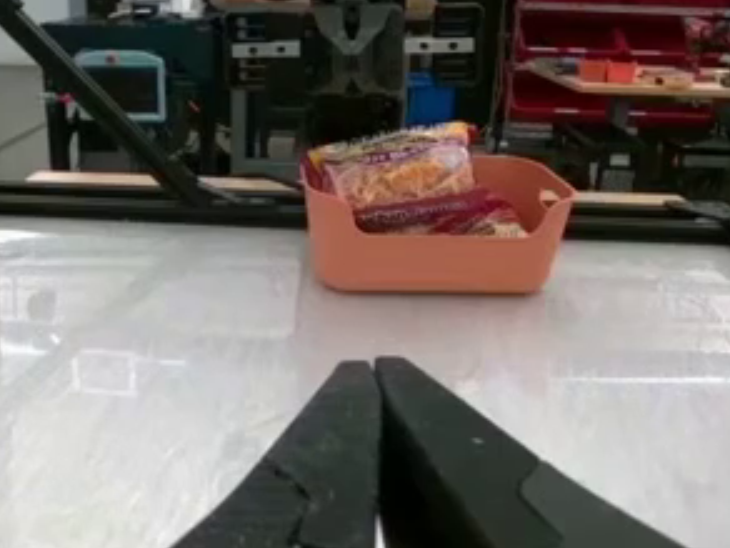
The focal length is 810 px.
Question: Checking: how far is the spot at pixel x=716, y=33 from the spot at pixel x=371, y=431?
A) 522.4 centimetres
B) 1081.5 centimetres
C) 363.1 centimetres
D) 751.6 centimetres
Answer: C) 363.1 centimetres

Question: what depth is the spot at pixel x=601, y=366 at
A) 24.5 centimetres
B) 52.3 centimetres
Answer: B) 52.3 centimetres

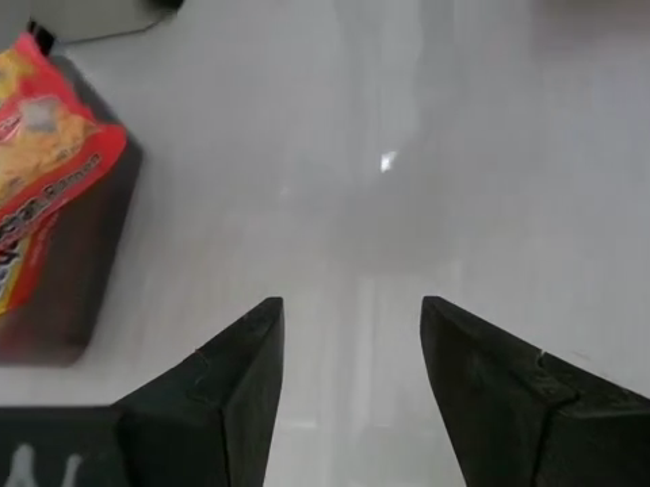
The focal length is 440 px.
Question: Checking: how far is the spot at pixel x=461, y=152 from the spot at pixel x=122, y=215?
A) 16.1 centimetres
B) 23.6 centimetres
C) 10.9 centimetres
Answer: B) 23.6 centimetres

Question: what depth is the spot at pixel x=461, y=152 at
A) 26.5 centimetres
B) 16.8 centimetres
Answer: A) 26.5 centimetres

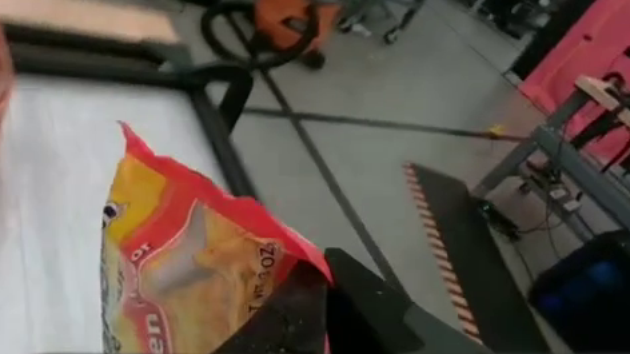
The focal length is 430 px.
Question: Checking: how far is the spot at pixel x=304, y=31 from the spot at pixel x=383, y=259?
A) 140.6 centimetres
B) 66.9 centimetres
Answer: A) 140.6 centimetres

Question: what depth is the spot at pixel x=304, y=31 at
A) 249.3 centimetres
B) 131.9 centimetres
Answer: A) 249.3 centimetres

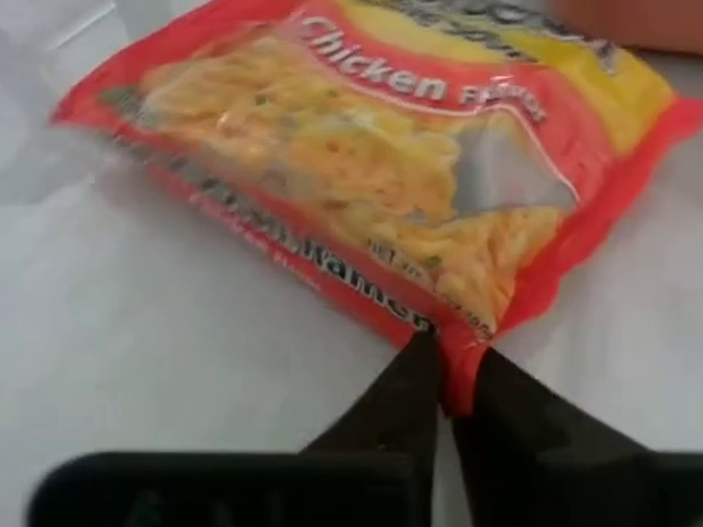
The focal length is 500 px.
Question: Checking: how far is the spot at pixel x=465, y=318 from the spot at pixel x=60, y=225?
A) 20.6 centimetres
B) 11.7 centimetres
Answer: B) 11.7 centimetres

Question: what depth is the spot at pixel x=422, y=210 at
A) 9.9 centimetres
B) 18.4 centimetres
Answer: A) 9.9 centimetres

